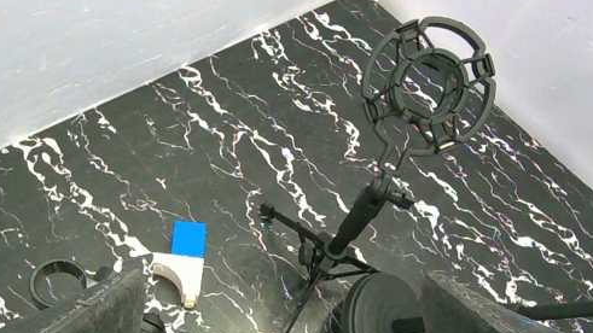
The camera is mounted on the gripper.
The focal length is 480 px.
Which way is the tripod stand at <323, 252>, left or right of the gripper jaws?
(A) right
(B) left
A
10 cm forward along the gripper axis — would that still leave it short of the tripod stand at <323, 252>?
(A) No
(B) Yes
B
